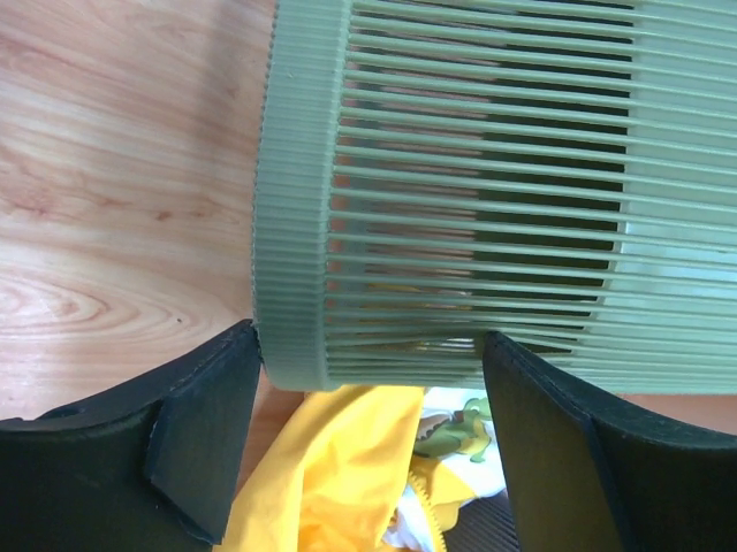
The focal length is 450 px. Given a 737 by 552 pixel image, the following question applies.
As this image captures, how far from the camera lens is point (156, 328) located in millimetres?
288

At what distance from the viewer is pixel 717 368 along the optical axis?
0.153m

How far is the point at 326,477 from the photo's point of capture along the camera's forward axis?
0.934ft

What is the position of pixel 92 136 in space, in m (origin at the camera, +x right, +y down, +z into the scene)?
(-0.169, -0.086, 0.266)

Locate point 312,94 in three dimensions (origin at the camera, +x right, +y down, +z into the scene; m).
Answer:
(-0.018, -0.052, 0.126)

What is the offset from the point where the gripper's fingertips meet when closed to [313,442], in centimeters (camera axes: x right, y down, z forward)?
(-3.6, 7.9, 12.0)

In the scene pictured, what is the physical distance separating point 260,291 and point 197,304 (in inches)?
7.54

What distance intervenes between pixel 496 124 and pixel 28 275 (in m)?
0.263

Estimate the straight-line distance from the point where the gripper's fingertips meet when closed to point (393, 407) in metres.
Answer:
0.155

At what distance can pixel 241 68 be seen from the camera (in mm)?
315

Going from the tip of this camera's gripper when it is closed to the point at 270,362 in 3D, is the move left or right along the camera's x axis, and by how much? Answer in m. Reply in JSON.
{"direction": "left", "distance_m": 0.032}

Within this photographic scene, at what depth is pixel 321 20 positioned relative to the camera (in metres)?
0.127

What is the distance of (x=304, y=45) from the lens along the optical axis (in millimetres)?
126

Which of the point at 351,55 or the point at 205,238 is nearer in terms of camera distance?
the point at 351,55

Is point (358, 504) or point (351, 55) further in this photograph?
point (358, 504)

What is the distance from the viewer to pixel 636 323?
146mm

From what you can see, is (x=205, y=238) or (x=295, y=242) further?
(x=205, y=238)

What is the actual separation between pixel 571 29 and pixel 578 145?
36mm

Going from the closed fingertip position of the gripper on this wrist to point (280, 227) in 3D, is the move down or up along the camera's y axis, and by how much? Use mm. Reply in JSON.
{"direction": "up", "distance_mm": 33}

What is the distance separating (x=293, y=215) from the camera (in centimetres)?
12.7

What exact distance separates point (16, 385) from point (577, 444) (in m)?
0.292

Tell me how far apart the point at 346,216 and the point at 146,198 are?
0.209m

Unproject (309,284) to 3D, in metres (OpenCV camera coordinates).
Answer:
(-0.019, 0.001, 0.131)

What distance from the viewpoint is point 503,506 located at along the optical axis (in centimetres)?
39.9

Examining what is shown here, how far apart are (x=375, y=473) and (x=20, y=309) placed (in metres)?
0.228
